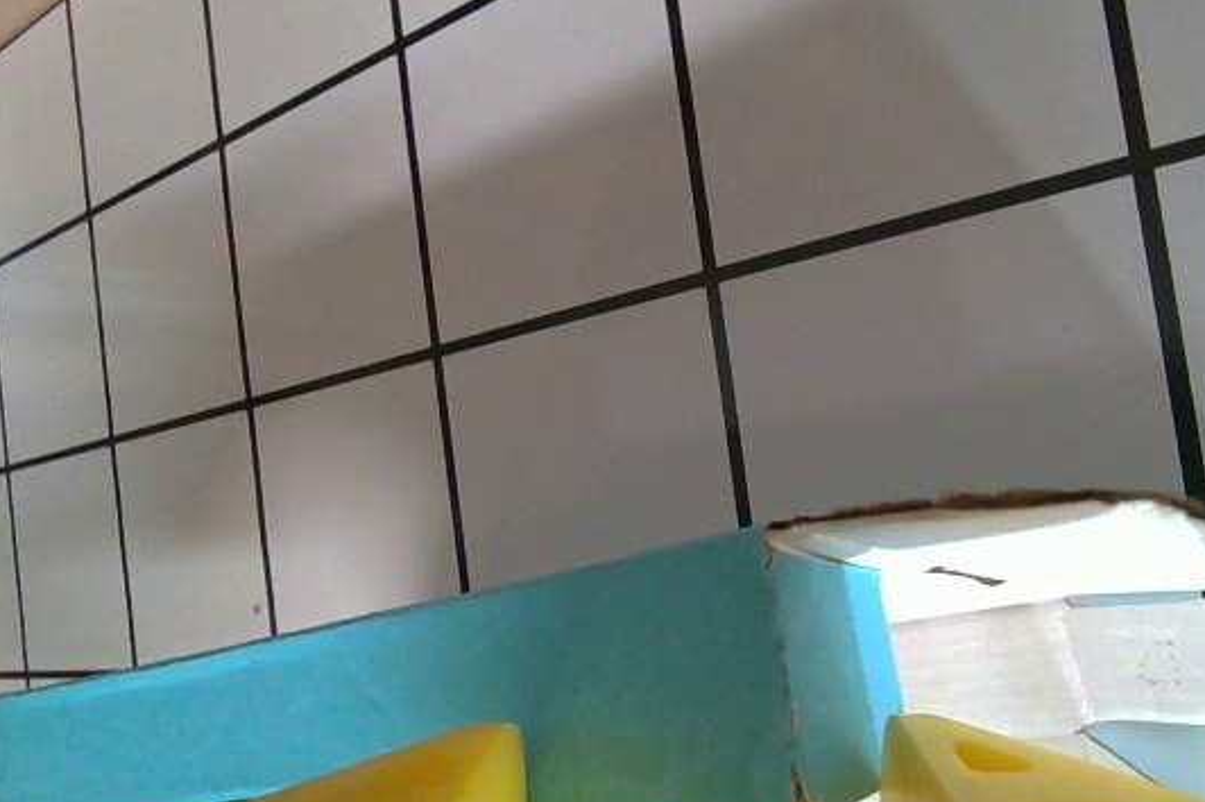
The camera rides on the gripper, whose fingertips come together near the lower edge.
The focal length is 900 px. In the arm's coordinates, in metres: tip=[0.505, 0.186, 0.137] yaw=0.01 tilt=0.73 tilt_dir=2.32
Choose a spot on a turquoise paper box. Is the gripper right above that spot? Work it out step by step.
Turquoise paper box: pixel (705, 683)
Spot straight below the gripper: (700, 767)
Gap right in the image ~ 0.003 m
Gap up in the image ~ 0.011 m
Image right, in the arm's axes = (cos(yaw), sin(yaw)) = (cos(0.01), sin(0.01)) = (1.000, 0.010)
Image up, in the arm's axes = (-sin(yaw), cos(yaw)) = (-0.010, 1.000)
Move = gap right * image right + gap up * image up = 0.003 * (1.000, 0.010) + 0.011 * (-0.010, 1.000) = (0.003, 0.011) m
Target = tip + move = (0.505, 0.186) + (0.003, 0.011) = (0.508, 0.197) m
Length of the move = sqrt(0.003**2 + 0.011**2) = 0.011 m
Lined up (within 0.02 m)? 0.011 < 0.02, so yes
